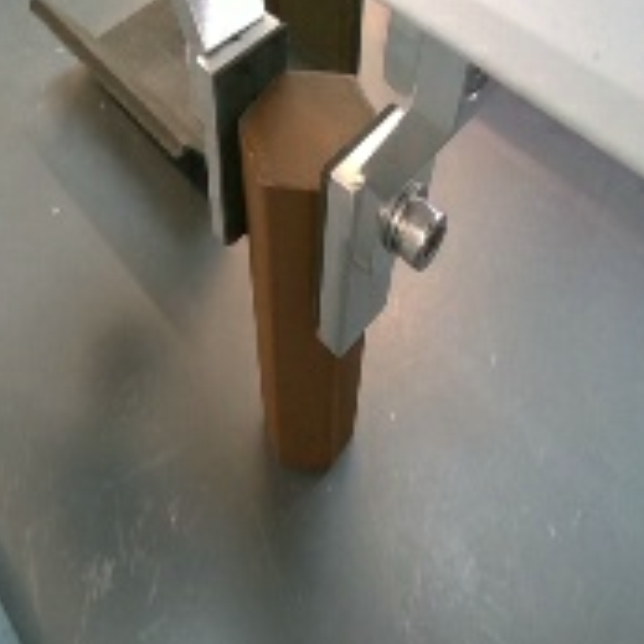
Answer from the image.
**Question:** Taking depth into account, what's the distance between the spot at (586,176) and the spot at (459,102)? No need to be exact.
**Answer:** 20cm

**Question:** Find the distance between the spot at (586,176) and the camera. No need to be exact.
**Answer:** 27cm

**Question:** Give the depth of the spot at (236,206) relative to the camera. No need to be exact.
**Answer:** 15cm

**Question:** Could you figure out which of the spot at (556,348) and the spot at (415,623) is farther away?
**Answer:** The spot at (556,348)

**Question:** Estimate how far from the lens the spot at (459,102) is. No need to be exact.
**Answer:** 10cm

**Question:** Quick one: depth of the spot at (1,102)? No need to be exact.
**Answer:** 29cm

